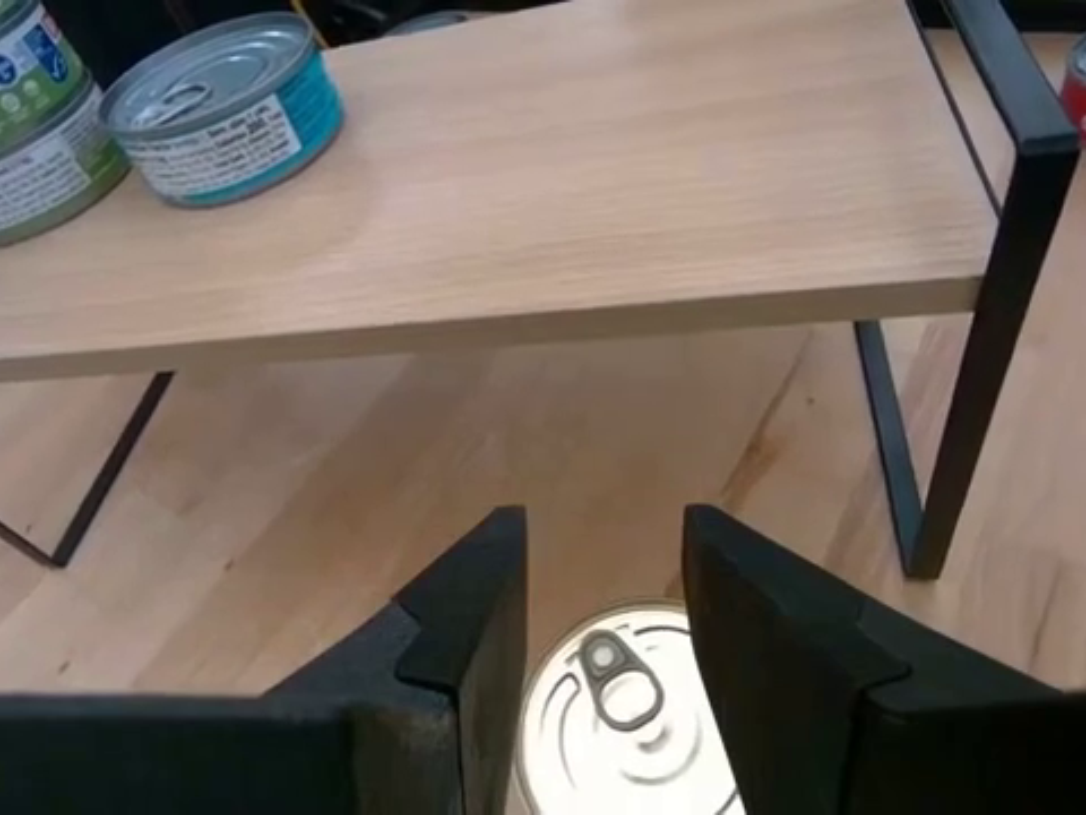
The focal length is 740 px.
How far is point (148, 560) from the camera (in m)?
0.364
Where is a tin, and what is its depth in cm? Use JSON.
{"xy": [220, 112], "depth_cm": 24.1}
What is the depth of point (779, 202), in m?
0.198
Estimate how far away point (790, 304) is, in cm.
17.9
